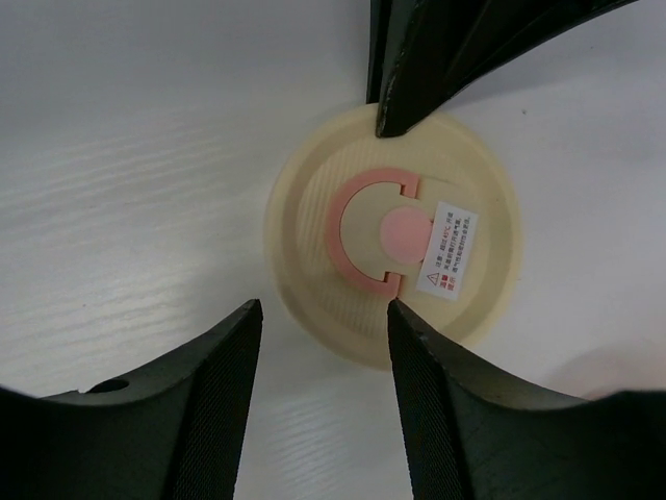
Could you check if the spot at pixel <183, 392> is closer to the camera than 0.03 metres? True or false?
false
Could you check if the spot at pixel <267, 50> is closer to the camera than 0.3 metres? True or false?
true
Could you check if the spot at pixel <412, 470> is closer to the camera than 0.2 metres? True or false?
true
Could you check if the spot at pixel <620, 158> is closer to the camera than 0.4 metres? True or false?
true
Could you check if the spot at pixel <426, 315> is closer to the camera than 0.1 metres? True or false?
false
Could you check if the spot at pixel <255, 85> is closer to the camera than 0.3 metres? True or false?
true
